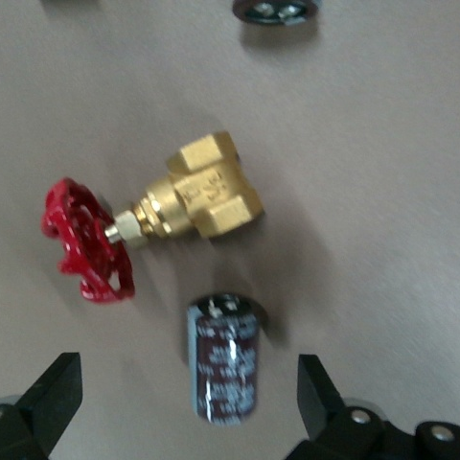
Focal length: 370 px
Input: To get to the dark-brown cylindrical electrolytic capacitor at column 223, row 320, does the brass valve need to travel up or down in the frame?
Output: Down.
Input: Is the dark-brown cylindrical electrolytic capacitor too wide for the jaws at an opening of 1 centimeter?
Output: Yes.
